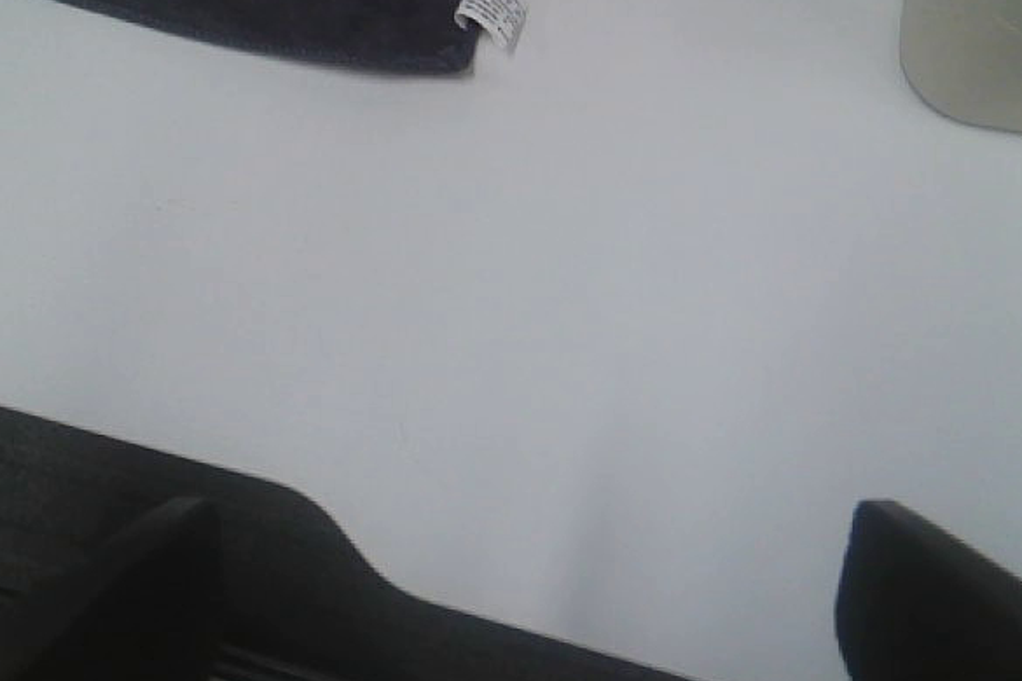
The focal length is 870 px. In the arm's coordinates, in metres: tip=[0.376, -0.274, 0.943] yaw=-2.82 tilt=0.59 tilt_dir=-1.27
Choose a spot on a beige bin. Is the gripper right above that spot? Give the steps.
Beige bin: pixel (972, 61)
Where the gripper would land: (510, 546)
Gap right in the picture ≈ 0.157 m
Gap up in the picture ≈ 0.165 m
Picture right, in the arm's axes = (cos(yaw), sin(yaw)) = (cos(-2.82), sin(-2.82)) = (-0.949, -0.316)
Picture up, in the arm's axes = (-sin(yaw), cos(yaw)) = (0.316, -0.949)
Move = gap right · picture right + gap up · picture up = 0.157 · (-0.949, -0.316) + 0.165 · (0.316, -0.949) = (-0.097, -0.206) m
New position = tip + move = (0.376, -0.274) + (-0.097, -0.206) = (0.279, -0.480) m
Distance to move = √((-0.097)² + (-0.206)²) = 0.228 m
Lined up (within 0.02 m)? 0.228 ≥ 0.02, so no
